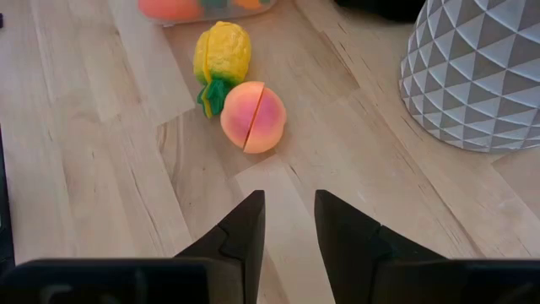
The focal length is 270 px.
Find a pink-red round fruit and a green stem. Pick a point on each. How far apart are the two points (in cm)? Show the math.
Pink-red round fruit: pixel (254, 116), depth ≈ 19.7 cm
Green stem: pixel (217, 95), depth ≈ 23.2 cm
Gap in the image plane ≈ 4.0 cm
Depth gap = 23.2 − 19.7 = 3.5 cm
Distance = √(gap in the image plane² + depth gap²) = √(4.0² + 3.5²) = 5.3 cm
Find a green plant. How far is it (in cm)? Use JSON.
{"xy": [477, 71], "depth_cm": 14.9}
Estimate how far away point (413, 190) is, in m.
0.207
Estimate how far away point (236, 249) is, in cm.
6.1
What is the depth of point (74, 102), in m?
0.279
